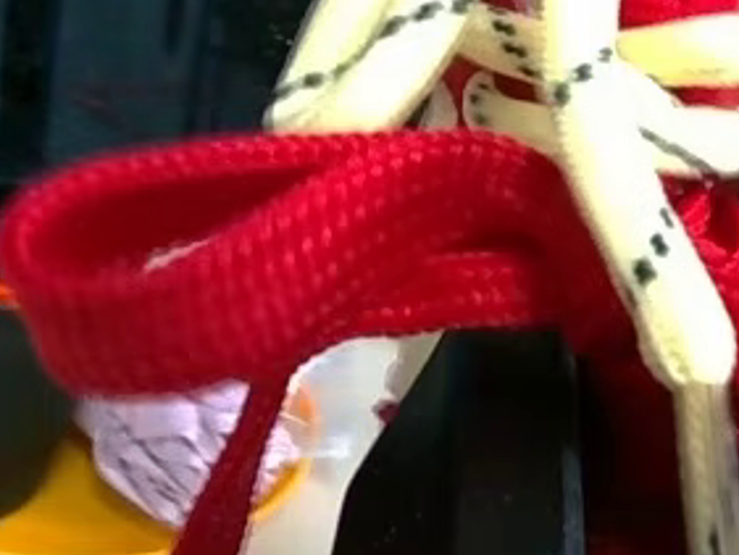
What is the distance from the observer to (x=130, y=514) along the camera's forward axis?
0.462 meters

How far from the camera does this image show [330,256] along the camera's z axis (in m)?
0.061

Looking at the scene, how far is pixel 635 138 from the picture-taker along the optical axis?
0.205ft

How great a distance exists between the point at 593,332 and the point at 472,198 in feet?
0.037

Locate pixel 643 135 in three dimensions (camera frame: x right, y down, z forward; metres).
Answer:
(0.018, -0.009, 0.066)

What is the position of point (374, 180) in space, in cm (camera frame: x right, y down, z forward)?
(0.0, -0.6, 6.1)

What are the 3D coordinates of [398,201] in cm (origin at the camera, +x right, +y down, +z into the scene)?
(0.2, -0.5, 6.2)

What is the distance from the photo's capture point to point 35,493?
1.509 feet

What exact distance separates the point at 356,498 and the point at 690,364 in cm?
2.2

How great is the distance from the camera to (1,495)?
44.2cm

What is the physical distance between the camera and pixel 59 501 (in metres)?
0.461

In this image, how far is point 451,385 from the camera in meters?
0.068

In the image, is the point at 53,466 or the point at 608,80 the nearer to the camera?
the point at 608,80

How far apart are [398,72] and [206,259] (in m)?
0.018

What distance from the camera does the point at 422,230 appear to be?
0.209 feet

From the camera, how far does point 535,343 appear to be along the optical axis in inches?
2.68

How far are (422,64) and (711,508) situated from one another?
33 millimetres

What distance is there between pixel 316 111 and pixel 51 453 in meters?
0.420

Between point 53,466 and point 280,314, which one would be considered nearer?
point 280,314
